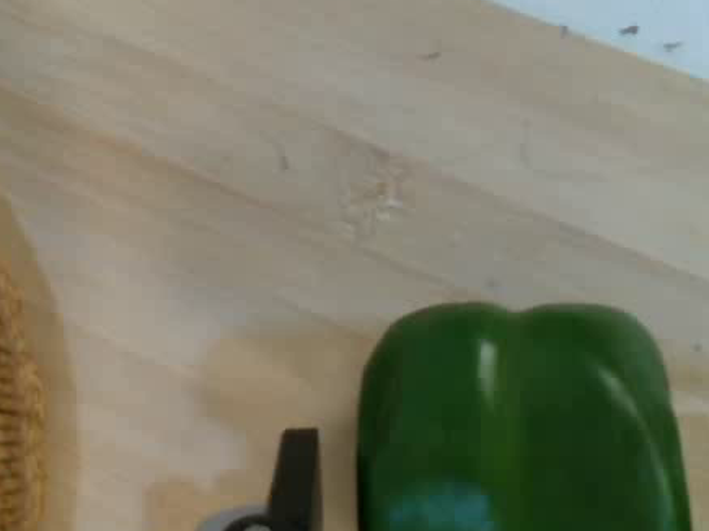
<question>Can you tell how far the glossy green bell pepper located at 522,458 is from the camera (centimeters)? Format: JSON</question>
<answer>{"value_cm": 17.4}</answer>
<question>How much is the distance from the glossy green bell pepper located at 522,458 to the point at 294,44 (centimeters)? Format: JSON</question>
<answer>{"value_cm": 13.2}</answer>
<question>Report the depth value at the point at 628,280. [centimeters] Format: JSON</question>
<answer>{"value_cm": 23.6}</answer>
<question>distance from camera to the point at 510,46 (centimeters)? Format: JSON</question>
<answer>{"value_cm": 24.9}</answer>
<question>What's the depth to the point at 214,300 (centimeters)? Format: JSON</question>
<answer>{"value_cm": 24.9}</answer>
<question>How far from the point at 510,46 is the point at 227,430 (centimeters)? Format: JSON</question>
<answer>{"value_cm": 12.0}</answer>
<question>How far off is the point at 294,44 from whoever took this picture (centimeters)? Format: JSON</question>
<answer>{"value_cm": 25.7}</answer>
